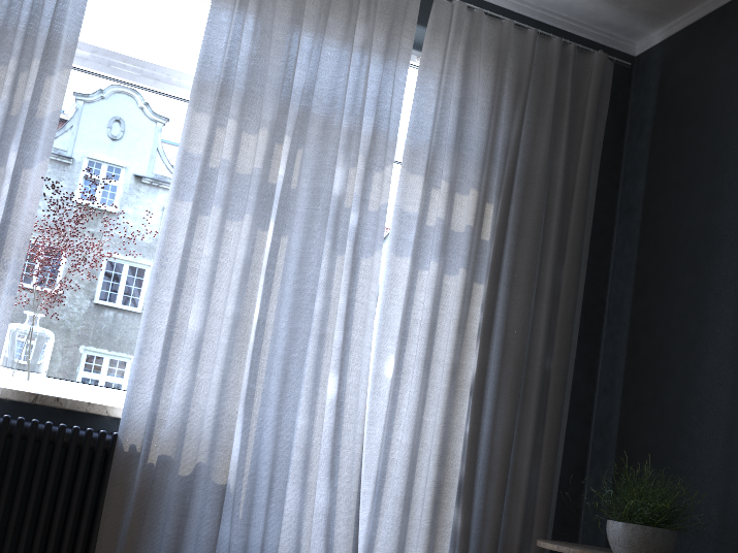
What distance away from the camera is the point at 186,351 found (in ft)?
11.1

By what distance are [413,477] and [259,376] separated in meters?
0.74

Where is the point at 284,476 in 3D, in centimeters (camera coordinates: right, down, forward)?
(-31, 74, 336)

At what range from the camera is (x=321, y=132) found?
3676mm

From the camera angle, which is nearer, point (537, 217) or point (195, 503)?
point (195, 503)

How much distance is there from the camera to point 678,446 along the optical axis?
11.7 feet

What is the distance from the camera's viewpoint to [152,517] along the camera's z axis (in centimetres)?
324

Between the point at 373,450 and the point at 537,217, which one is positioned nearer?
the point at 373,450

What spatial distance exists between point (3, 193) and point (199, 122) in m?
0.75

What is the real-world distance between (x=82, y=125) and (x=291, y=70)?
884 mm

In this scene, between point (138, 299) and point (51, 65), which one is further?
point (138, 299)

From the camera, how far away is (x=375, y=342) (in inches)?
143

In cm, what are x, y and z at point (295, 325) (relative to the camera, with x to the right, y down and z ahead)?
(-28, 19, 348)

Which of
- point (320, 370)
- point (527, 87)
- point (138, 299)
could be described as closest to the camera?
point (320, 370)

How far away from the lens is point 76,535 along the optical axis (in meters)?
3.20

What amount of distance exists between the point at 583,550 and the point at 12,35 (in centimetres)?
263

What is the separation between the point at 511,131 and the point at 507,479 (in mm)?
1487

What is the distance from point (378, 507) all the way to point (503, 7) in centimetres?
235

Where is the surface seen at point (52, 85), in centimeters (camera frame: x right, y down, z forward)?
(-113, -68, 331)

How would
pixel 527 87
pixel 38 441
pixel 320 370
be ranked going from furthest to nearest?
pixel 527 87, pixel 320 370, pixel 38 441

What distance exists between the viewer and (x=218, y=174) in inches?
138

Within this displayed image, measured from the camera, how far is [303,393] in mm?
3471

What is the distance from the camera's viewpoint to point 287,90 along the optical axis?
3.60m
